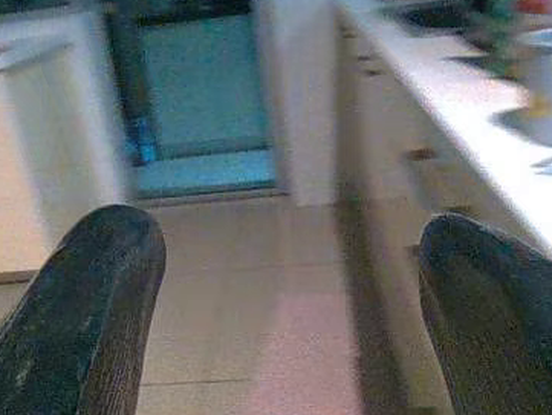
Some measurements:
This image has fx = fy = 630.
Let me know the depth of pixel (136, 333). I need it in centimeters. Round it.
9 cm.
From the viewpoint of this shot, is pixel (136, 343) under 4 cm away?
No.
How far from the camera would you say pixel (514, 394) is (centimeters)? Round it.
7 cm.
